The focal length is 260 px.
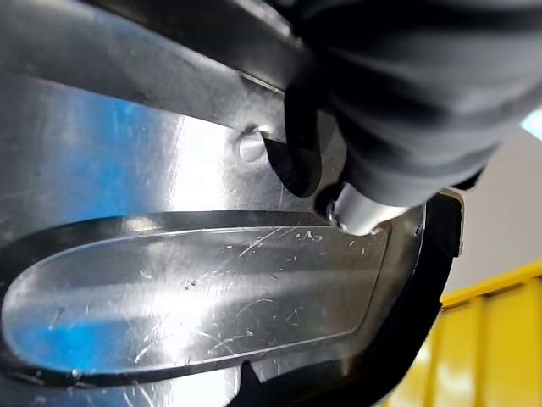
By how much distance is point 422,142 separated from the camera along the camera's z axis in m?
0.060

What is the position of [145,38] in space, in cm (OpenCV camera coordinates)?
(-3.4, -4.4, 6.6)

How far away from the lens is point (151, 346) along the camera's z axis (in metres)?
0.101

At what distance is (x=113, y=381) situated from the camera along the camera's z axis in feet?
0.301

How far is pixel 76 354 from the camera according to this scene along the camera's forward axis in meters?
0.086

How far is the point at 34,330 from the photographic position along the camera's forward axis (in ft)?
0.258

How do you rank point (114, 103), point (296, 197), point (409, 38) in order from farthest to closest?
point (296, 197) → point (114, 103) → point (409, 38)

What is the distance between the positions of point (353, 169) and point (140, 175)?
0.067m

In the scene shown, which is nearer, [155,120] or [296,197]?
[155,120]

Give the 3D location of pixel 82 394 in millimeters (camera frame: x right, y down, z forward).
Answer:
(-67, 63, 86)

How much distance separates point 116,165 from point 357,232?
0.088 meters

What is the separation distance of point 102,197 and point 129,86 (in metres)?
0.033

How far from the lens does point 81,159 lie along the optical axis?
0.238ft

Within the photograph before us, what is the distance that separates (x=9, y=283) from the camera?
0.239ft

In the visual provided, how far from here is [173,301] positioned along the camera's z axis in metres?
0.099

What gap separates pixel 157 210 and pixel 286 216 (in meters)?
0.049

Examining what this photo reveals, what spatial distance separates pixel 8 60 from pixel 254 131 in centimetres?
6.3

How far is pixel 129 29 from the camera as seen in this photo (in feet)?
0.209

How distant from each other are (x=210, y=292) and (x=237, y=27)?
3.57 inches

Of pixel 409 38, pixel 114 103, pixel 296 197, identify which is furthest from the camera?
pixel 296 197

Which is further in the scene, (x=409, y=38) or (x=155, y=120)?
(x=155, y=120)

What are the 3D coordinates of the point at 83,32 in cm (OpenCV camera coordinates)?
(-4.6, -4.2, 6.0)
